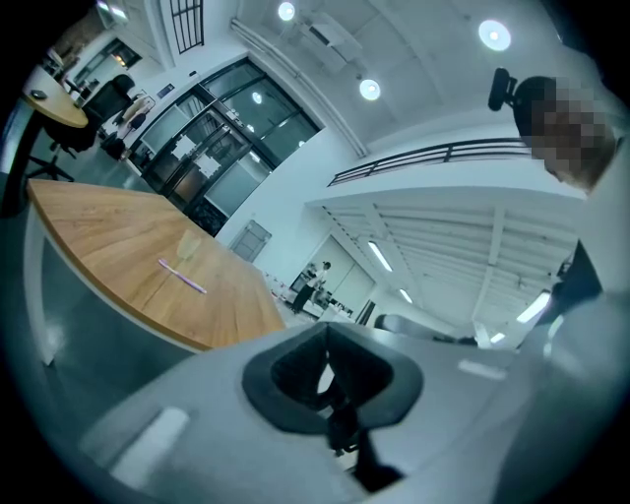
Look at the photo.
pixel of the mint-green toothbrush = Not in frame.
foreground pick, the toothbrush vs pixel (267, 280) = The toothbrush.
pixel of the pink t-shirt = Not found.
